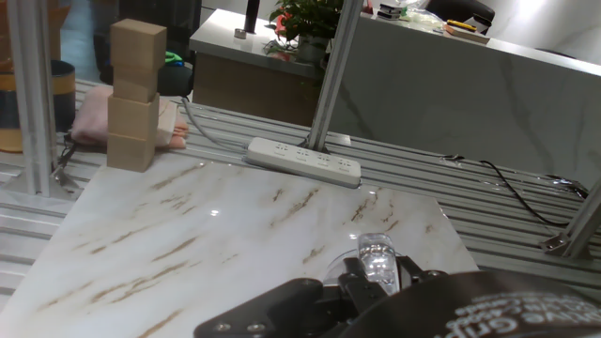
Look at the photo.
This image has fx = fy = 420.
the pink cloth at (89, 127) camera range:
721mm
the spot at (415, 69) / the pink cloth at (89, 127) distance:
1500mm
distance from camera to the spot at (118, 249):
537mm
